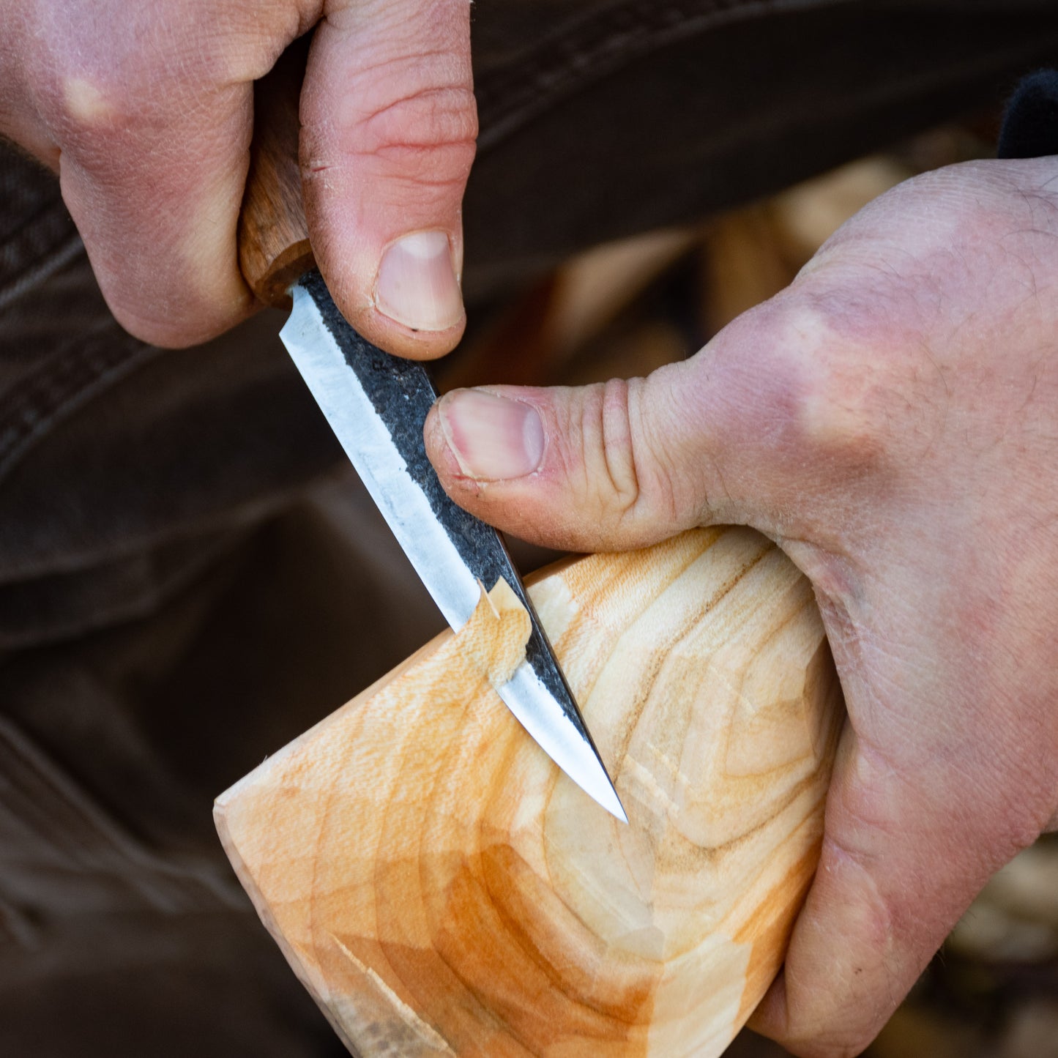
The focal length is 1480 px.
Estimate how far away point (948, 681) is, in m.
0.218
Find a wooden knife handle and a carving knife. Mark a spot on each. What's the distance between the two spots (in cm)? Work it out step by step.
Wooden knife handle: at (276, 184), depth ≈ 23.5 cm
Carving knife: at (392, 430), depth ≈ 22.9 cm
Gap in the image plane ≈ 4.4 cm
Depth gap = 23.5 - 22.9 = 0.6 cm
Straight-line distance = √(gap in the image plane² + depth gap²) = √(4.4² + 0.6²) = 4.4 cm
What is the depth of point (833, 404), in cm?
21.1
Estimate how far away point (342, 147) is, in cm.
22.6
